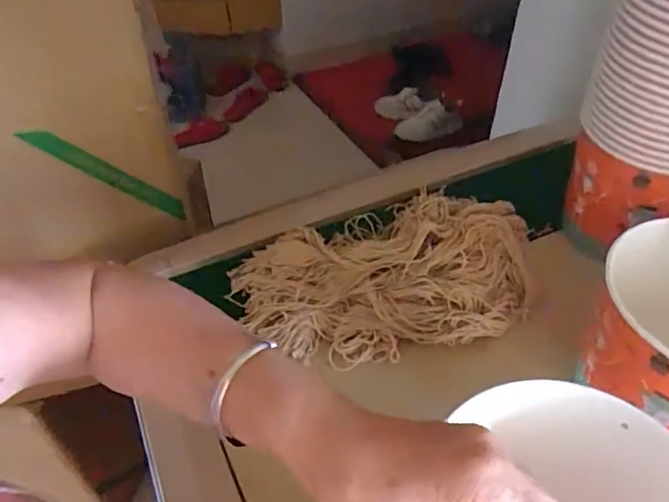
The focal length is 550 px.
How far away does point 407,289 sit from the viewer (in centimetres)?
52.9

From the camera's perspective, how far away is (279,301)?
1.804 feet

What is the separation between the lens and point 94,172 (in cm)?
62.8

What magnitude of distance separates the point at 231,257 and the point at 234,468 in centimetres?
26.7

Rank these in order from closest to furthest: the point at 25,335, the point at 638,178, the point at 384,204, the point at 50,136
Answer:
the point at 25,335
the point at 638,178
the point at 50,136
the point at 384,204

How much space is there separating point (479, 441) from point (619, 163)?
39.3 centimetres

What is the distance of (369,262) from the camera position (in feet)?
1.789

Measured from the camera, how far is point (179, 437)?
1.408ft

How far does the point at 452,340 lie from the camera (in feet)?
1.666

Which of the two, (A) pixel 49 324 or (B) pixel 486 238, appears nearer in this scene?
(A) pixel 49 324

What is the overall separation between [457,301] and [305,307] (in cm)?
14.5

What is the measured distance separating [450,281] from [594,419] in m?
0.213

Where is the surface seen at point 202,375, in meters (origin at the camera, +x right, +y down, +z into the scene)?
(-0.073, 0.069, 0.305)

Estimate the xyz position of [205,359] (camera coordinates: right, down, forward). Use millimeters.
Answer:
(-71, 60, 302)

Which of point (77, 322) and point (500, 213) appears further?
point (500, 213)

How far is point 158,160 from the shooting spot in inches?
28.88

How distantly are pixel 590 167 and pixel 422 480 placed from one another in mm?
435

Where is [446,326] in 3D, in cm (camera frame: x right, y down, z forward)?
(10.4, 7.1, 51.0)

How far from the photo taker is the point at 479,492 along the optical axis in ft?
0.732

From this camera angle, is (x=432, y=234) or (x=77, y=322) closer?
(x=77, y=322)

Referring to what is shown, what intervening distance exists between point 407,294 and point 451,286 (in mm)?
46

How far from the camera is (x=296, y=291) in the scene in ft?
1.786

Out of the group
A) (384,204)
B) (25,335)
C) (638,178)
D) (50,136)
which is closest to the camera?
(25,335)
